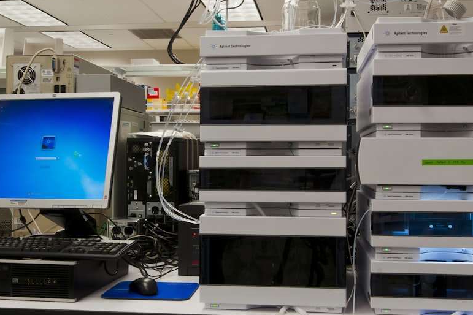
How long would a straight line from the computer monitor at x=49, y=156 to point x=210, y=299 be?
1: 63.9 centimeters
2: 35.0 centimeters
1: 63.9 centimeters
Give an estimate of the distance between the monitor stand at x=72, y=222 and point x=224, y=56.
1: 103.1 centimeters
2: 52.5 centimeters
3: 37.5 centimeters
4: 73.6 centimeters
4: 73.6 centimeters
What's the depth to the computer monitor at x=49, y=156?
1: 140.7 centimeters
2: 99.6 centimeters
1: 140.7 centimeters
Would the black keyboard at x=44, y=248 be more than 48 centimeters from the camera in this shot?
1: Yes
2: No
1: Yes
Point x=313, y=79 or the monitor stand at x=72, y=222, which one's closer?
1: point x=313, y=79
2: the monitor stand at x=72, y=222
1: point x=313, y=79
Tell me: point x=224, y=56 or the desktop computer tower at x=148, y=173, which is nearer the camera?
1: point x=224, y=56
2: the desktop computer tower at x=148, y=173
1: point x=224, y=56
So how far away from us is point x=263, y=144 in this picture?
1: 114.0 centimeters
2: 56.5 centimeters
1: 114.0 centimeters
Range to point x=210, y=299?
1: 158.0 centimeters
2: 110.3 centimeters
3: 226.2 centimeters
2: 110.3 centimeters
